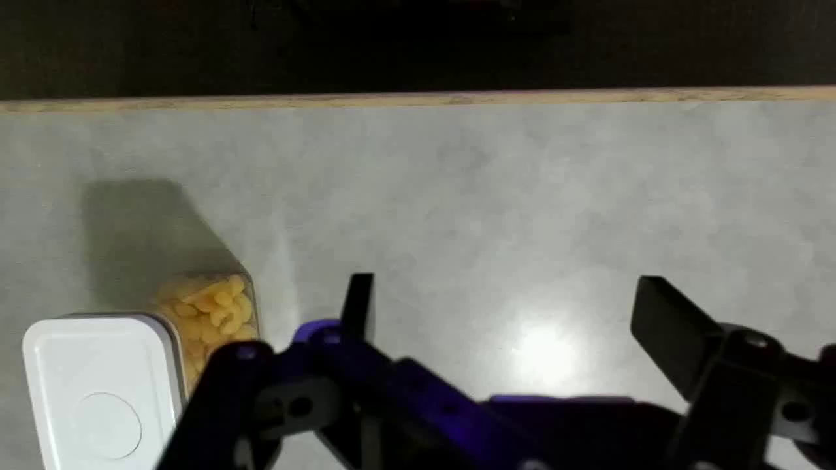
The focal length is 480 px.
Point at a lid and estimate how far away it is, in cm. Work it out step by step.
Position in the image: (100, 360)
Edges: (31, 396), (179, 389)
Apparent size = sqrt((179 - 31)^2 + (396 - 389)^2) = 148 px
Physical size: about 10.8 cm
Distance from the camera = focal length * physical size / apparent size = 480 * 10.8 / 148 = 35.0 cm
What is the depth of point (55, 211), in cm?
48.8
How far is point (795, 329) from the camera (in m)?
0.45
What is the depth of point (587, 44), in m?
1.13
